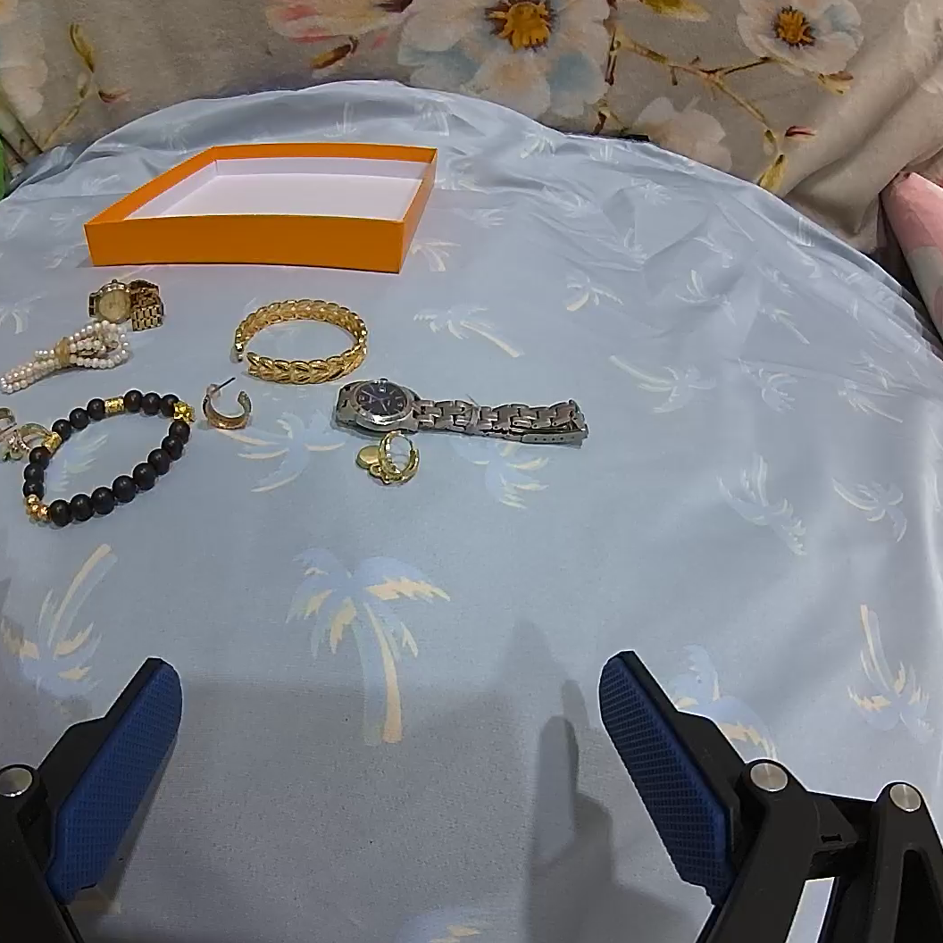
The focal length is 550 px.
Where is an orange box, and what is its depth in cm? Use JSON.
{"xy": [252, 190], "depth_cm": 39.2}
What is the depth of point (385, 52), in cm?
42.8
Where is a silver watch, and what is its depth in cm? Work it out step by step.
Pixel: (380, 407)
Opposite edges: (336, 402), (584, 419)
Size in pixels = sqrt((584 - 336)**2 + (419 - 402)**2) = 249 px
Real size ~ 9.0 cm
Distance from the camera = focal length * real size / size in pixels = 550 * 9.0 / 249 = 19.9 cm
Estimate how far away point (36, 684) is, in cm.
12.3
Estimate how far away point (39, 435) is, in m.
0.182
